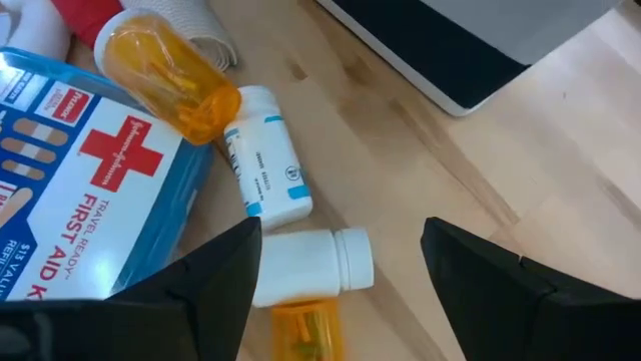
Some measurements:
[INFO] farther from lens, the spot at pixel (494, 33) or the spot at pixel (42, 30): the spot at pixel (42, 30)
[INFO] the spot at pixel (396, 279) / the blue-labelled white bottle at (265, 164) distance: 11.5 centimetres
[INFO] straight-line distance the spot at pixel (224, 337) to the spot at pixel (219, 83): 14.2 centimetres
